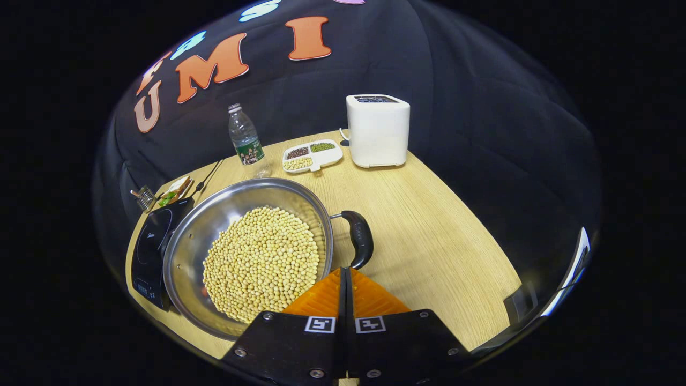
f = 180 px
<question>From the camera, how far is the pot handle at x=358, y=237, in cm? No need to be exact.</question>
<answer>16 centimetres.</answer>
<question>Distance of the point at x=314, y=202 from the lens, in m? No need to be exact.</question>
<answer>0.21 metres.</answer>
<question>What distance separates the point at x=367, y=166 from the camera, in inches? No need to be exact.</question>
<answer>15 inches.</answer>
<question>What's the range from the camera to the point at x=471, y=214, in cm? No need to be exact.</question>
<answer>24 centimetres.</answer>
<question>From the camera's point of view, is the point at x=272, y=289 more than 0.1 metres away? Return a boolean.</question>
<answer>True</answer>
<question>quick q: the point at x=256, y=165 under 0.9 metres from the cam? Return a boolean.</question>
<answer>True</answer>
